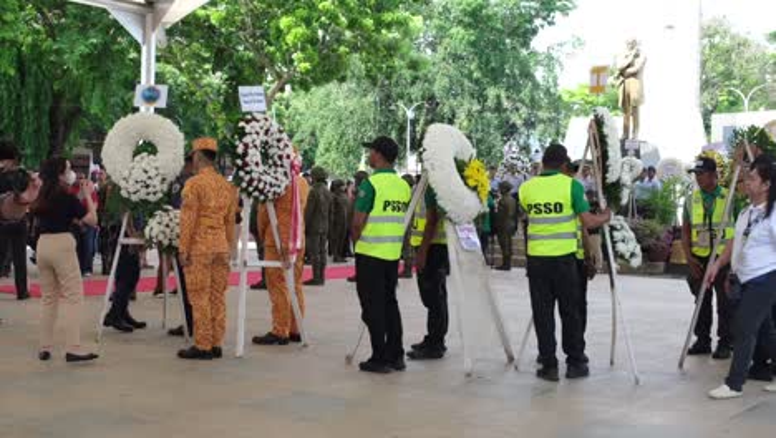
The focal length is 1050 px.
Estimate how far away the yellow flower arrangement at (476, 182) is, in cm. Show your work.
Endpoints: (468, 161), (486, 204)
Actual span ≈ 39.3 cm
Apparent span = √((486 − 468)² + (204 − 161)²) = 47 px
Distance from the camera = focal length × actual span ÷ apparent span = 1050 × 39.3 ÷ 47 = 878.0 cm
